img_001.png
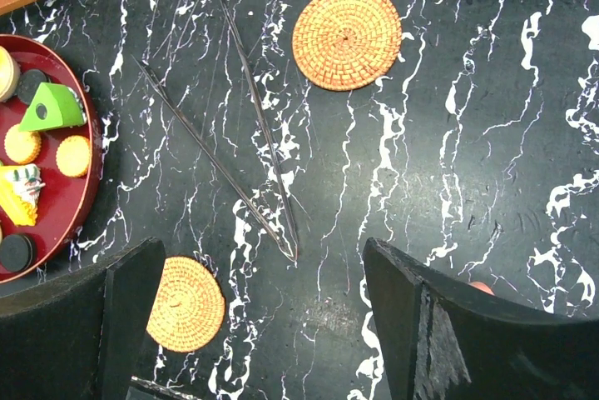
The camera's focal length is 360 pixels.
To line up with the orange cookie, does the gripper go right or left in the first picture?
Left.
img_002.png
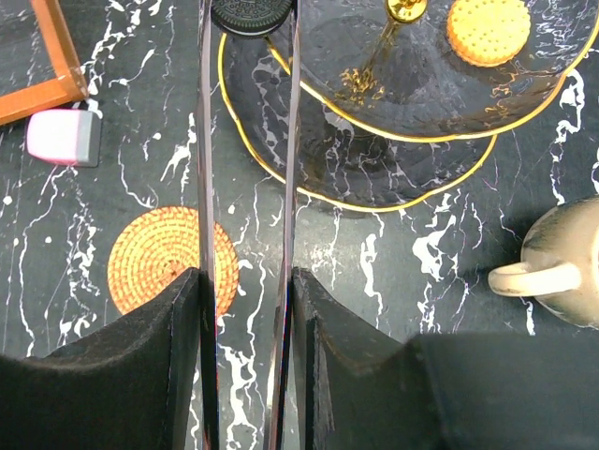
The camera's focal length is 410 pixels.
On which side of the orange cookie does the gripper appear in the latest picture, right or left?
Left.
